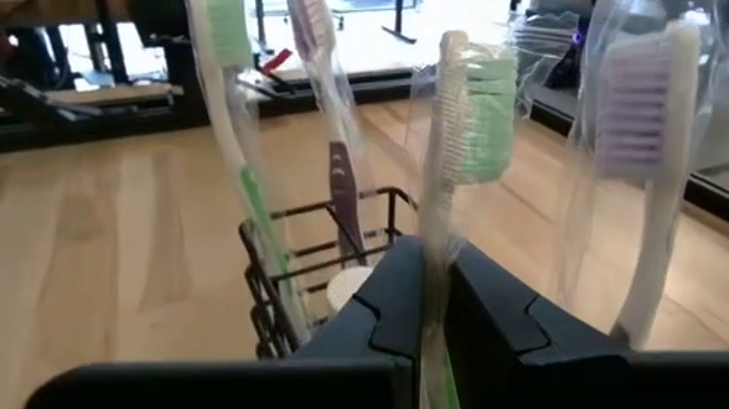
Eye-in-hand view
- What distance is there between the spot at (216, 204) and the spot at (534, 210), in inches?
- About 10.3 inches.
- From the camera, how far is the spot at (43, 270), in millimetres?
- About 325 millimetres.
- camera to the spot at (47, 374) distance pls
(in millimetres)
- About 255 millimetres.
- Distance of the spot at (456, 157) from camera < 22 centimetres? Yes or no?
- Yes.
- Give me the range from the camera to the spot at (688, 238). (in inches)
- About 14.0 inches.
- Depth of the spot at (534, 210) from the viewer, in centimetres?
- About 39.0 centimetres.
